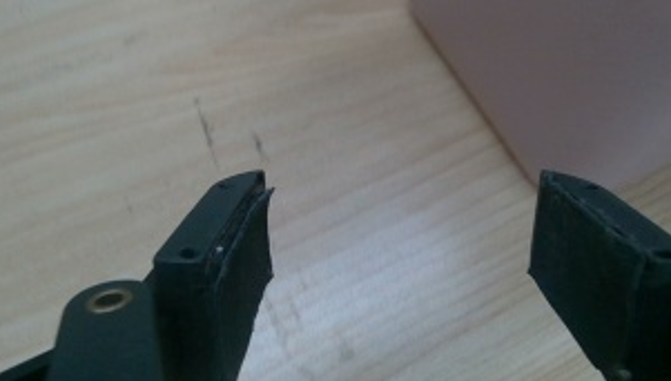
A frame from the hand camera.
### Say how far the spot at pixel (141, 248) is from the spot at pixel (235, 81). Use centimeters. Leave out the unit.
9.3

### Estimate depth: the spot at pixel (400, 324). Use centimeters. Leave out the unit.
19.2

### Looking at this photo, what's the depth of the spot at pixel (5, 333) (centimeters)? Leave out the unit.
20.0

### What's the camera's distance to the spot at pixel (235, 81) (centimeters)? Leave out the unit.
24.6

